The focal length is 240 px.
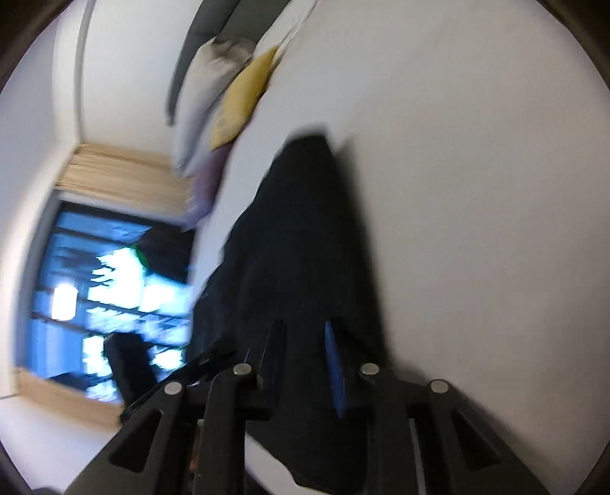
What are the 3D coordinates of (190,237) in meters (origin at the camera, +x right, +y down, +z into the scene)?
(-1.063, -0.238, 2.004)

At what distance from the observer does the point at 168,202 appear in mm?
2109

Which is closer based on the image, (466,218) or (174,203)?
(466,218)

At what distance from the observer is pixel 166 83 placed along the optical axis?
1292mm

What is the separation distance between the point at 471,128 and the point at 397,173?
0.045 metres

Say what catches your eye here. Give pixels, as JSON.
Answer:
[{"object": "pants", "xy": [297, 243]}]

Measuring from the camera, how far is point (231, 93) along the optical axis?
0.713m

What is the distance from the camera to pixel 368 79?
138 mm

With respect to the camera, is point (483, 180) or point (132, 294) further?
point (132, 294)

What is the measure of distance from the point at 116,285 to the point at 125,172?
1.331 metres

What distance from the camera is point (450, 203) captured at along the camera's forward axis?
2.96 inches

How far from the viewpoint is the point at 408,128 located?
3.88 inches

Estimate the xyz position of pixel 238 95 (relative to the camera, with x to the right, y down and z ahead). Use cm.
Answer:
(-24.1, -60.9, 67.3)

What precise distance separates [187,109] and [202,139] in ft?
0.795

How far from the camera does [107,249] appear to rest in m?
2.075

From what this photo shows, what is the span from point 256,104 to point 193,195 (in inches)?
18.51

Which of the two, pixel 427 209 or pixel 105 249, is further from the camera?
pixel 105 249

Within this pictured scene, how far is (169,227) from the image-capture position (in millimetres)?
2008
